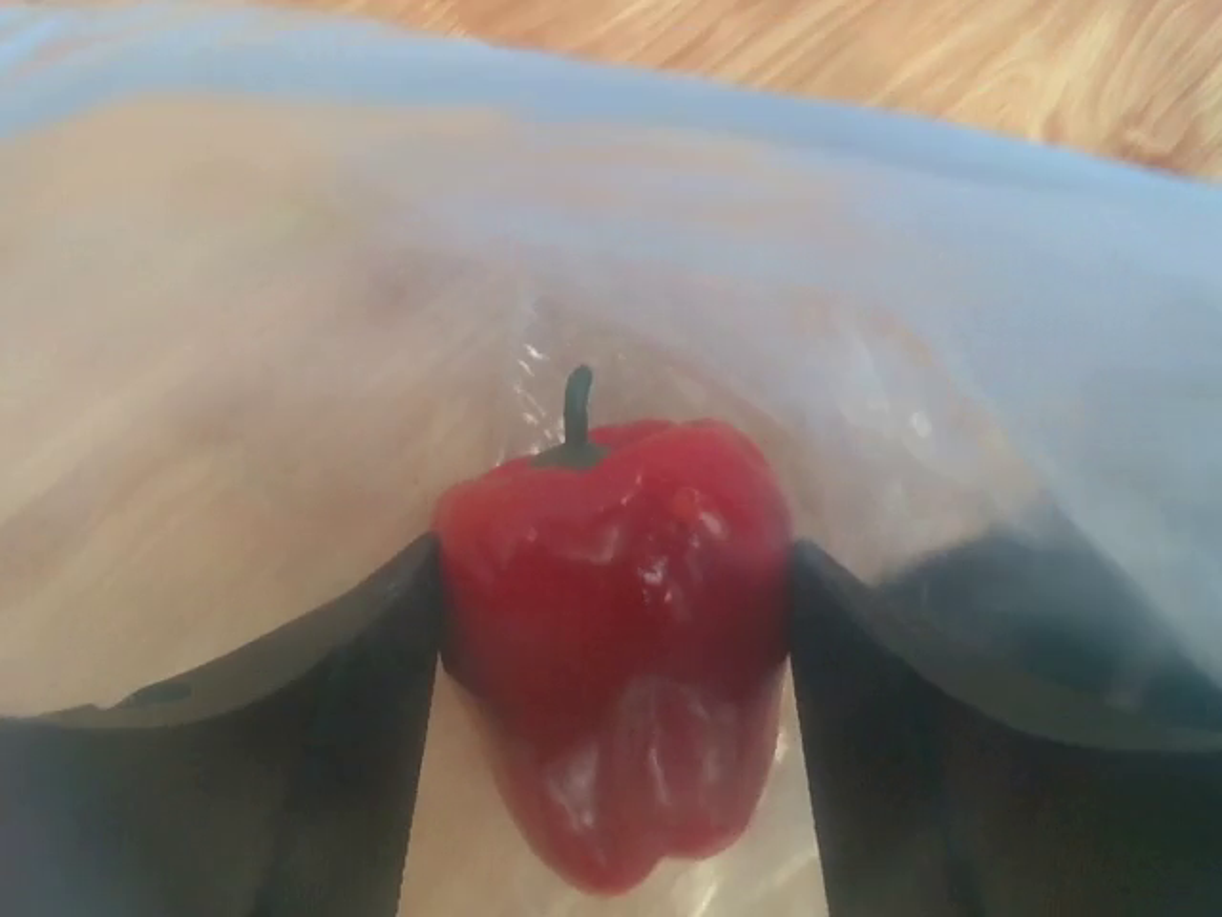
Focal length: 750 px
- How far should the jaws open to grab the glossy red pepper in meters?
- Approximately 0.061 meters
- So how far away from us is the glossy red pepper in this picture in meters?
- Approximately 0.121 meters
